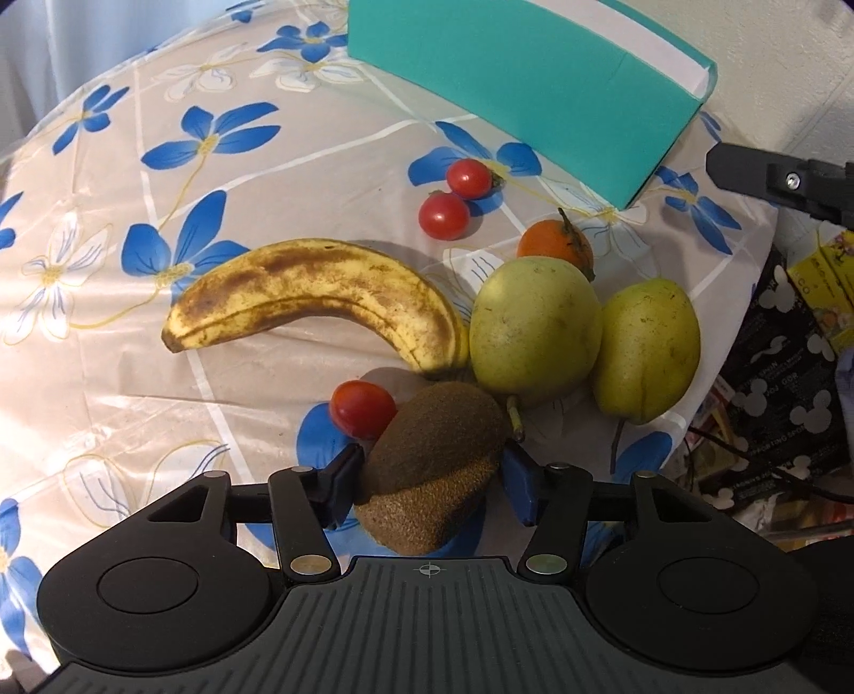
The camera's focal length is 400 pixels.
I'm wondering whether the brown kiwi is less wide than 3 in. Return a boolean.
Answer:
true
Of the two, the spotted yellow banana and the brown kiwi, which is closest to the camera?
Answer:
Comparing how far the spotted yellow banana and the brown kiwi are from the camera, the nearer is the brown kiwi.
